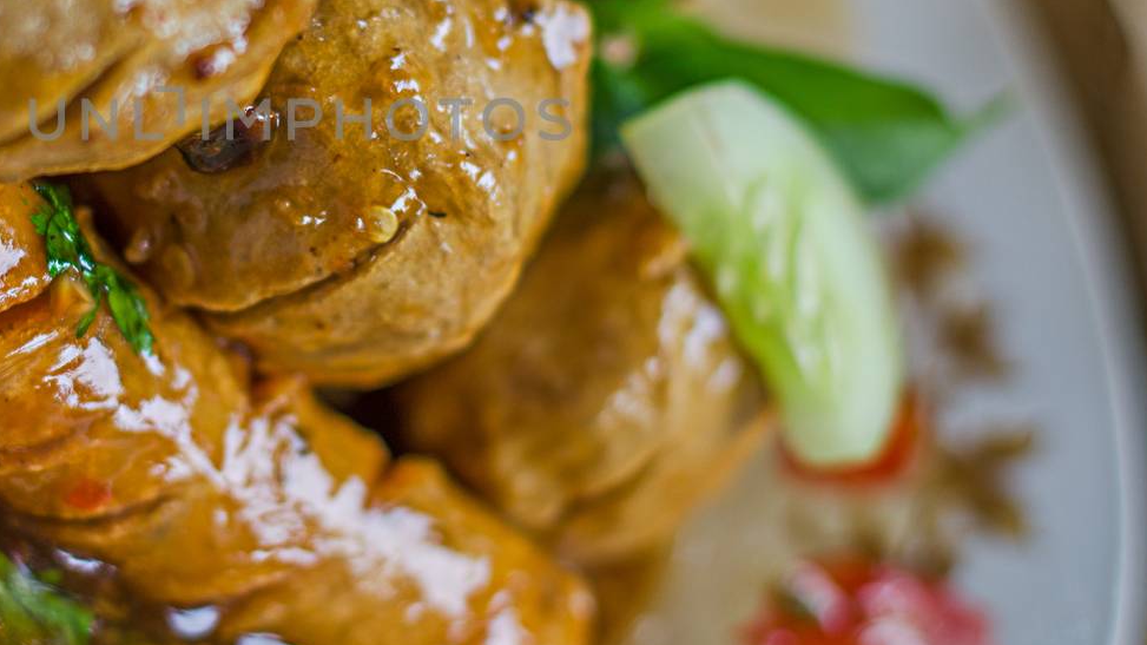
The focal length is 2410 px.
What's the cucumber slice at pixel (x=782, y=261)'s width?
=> 16 millimetres
